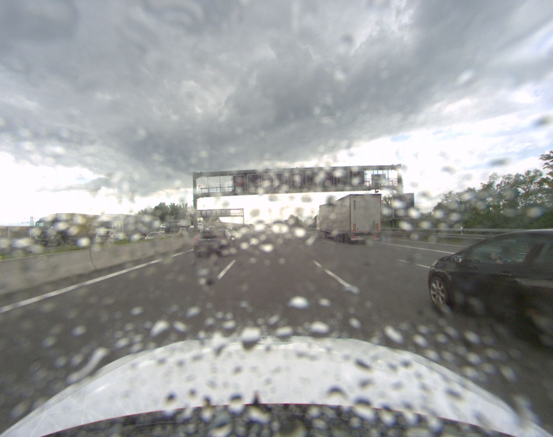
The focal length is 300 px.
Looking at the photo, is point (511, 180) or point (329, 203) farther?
point (511, 180)

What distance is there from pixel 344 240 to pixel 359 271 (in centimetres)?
1622

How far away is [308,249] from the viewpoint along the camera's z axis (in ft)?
63.1

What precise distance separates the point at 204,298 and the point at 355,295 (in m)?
3.28

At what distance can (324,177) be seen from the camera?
36624mm

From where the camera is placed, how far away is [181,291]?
23.0ft

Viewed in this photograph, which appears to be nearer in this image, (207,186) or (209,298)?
(209,298)

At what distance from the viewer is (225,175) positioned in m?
36.6

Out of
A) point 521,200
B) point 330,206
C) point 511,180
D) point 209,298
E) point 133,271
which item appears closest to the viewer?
point 209,298

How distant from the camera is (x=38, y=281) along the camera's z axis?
25.6ft

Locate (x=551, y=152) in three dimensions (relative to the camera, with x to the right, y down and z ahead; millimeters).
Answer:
(28214, -6695, 31884)

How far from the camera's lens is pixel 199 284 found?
25.3ft

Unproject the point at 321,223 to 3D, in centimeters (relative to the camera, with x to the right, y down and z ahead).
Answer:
(547, 69, 3706)

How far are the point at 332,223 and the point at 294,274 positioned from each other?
21.7 m

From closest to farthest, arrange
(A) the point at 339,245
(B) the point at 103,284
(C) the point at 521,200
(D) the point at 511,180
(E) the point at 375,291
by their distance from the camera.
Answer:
(E) the point at 375,291
(B) the point at 103,284
(A) the point at 339,245
(D) the point at 511,180
(C) the point at 521,200

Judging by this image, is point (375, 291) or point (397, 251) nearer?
point (375, 291)

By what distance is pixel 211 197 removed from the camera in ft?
124

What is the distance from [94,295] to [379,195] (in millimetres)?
20415

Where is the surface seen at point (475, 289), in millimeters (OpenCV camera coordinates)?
(2967, 1042, 4536)

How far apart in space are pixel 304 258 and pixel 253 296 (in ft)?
26.3

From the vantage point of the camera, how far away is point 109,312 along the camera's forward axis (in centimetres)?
532

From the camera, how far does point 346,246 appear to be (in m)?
22.4

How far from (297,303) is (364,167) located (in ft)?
110
